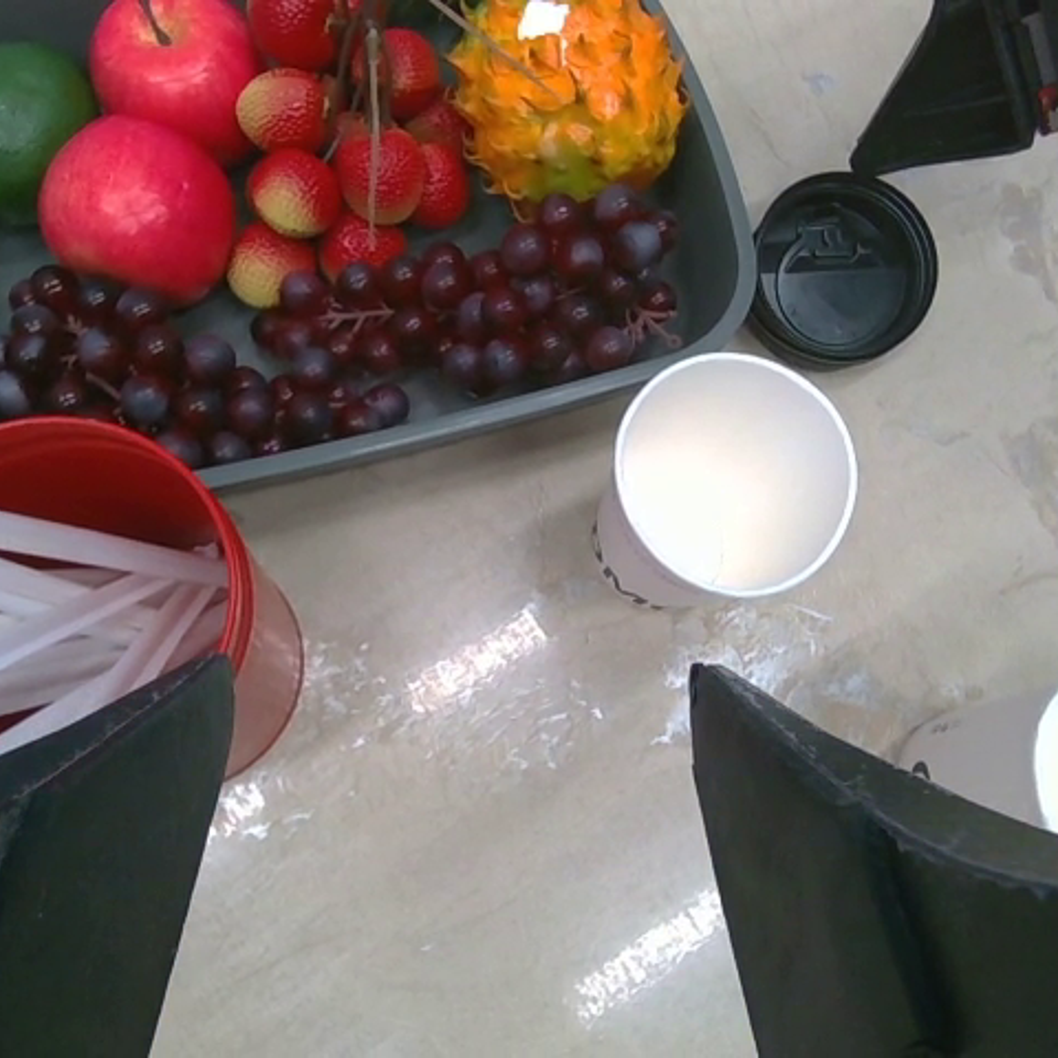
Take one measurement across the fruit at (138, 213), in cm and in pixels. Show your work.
Physical size ≈ 6.5 cm
Edges: (119, 279), (163, 129)
Size in pixels = √((163 - 119)² + (279 - 129)²) = 156 px
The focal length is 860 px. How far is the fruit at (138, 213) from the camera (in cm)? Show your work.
Distance = focal length × physical size / size in pixels = 860 × 6.5 / 156 = 35.8 cm
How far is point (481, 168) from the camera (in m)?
0.40
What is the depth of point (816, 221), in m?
0.43
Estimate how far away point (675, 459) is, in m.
0.38
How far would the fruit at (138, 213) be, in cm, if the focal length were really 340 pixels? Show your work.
Distance = focal length × physical size / size in pixels = 340 × 6.5 / 156 = 14.2 cm
